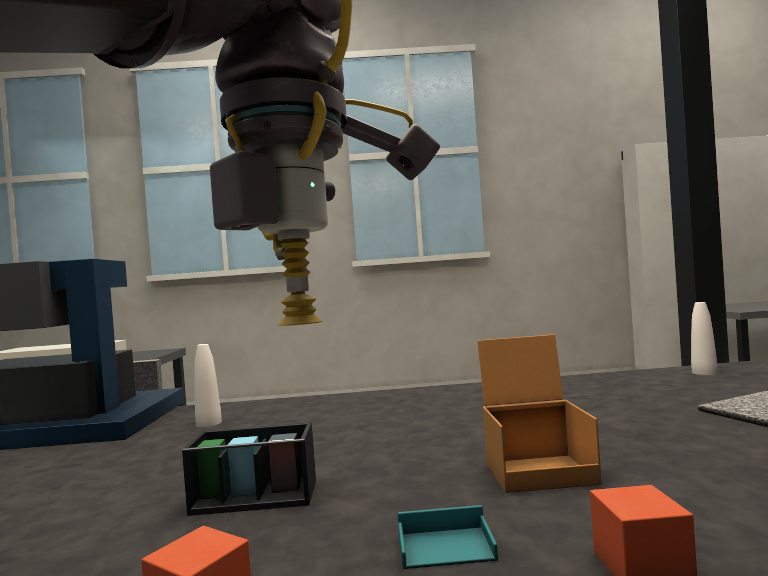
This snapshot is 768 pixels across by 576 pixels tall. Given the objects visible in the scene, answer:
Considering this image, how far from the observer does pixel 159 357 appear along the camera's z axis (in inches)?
136.73

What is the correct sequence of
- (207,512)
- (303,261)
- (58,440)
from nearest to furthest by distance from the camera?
(303,261)
(207,512)
(58,440)

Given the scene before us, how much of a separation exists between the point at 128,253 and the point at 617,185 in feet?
17.89

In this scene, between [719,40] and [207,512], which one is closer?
[207,512]

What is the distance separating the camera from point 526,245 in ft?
17.93

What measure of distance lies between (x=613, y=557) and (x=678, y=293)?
12.475 feet

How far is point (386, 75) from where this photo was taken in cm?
530.0

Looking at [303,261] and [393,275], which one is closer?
[303,261]

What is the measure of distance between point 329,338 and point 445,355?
1.30m

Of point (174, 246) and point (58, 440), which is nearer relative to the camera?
point (58, 440)

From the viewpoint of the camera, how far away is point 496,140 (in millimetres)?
5443

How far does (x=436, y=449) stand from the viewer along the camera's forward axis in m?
1.02

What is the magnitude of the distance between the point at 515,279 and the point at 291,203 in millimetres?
5423

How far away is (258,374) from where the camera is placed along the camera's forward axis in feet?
17.71

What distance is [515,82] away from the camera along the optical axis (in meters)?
5.44

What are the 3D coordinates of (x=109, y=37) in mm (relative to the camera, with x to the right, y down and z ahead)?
(-113, -103, 201)

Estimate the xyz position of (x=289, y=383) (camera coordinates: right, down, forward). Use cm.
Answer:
(-104.2, 105.3, 540.8)

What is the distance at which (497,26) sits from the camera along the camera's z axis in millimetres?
5428

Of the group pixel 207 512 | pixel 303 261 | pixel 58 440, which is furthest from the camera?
pixel 58 440

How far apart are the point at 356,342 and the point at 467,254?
61.15 inches

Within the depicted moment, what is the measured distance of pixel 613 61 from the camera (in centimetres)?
547.0

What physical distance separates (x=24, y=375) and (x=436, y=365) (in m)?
4.47

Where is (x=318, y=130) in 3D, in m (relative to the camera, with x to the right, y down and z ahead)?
(-0.034, -0.081, 0.253)
